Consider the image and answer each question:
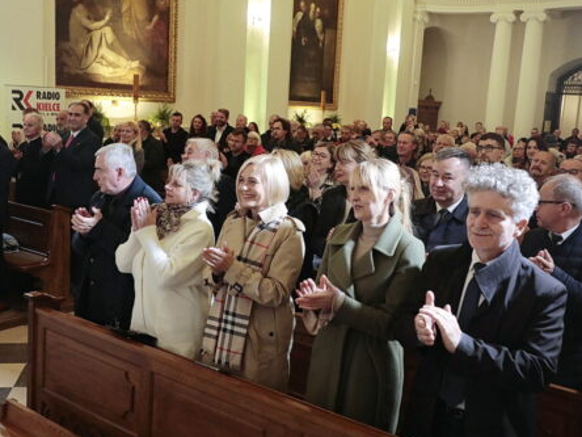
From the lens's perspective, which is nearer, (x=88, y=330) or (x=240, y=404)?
(x=240, y=404)

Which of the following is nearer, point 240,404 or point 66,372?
point 240,404

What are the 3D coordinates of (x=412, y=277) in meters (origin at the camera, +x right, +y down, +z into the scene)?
(0.47, 0.23, 2.48)

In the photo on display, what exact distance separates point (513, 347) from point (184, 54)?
11118 mm

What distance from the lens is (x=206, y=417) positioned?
2.66 metres

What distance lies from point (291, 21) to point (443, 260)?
40.7 ft

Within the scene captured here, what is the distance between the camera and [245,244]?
9.50 feet

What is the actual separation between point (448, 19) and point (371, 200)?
69.5 ft

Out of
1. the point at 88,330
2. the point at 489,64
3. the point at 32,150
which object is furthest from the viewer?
the point at 489,64

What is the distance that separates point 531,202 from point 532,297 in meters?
0.32

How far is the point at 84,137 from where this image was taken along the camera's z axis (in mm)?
6043

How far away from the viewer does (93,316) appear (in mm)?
3615

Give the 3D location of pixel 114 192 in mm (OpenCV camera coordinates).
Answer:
(-979, -146, 3547)

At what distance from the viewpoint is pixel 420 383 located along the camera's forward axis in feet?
7.60

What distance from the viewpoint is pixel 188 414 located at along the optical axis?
273cm

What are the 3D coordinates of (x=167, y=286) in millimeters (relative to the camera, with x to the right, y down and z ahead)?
(-582, 320, 3009)

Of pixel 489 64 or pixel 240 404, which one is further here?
pixel 489 64

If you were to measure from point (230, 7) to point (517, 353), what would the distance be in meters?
11.5

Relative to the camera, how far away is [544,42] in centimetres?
2096

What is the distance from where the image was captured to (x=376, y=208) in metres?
2.55

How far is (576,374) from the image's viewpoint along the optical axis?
2.93 metres

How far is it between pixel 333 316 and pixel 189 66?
35.1 ft

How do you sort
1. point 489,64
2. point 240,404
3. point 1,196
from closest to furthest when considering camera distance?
point 240,404
point 1,196
point 489,64
